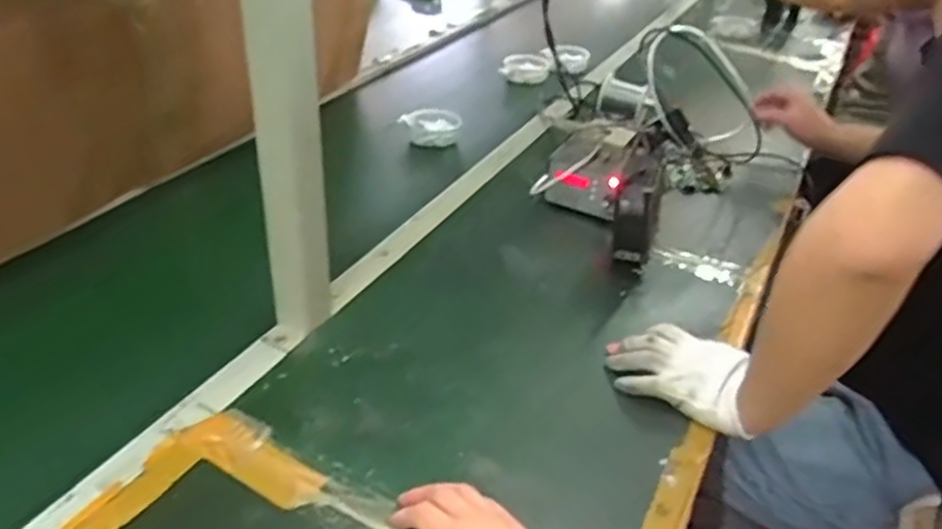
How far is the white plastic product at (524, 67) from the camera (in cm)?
144.6
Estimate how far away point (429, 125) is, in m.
1.16
